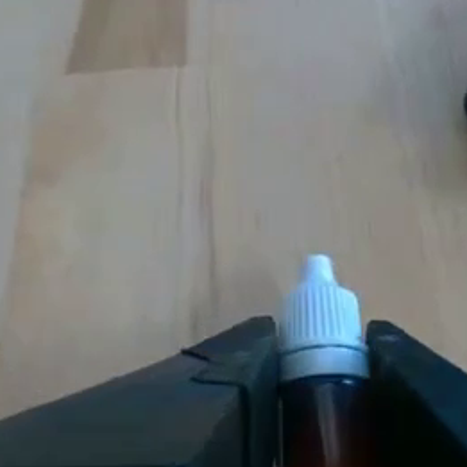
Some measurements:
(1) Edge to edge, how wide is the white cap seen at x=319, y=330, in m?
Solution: 0.012
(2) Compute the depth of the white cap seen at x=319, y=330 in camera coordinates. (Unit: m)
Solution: 0.086
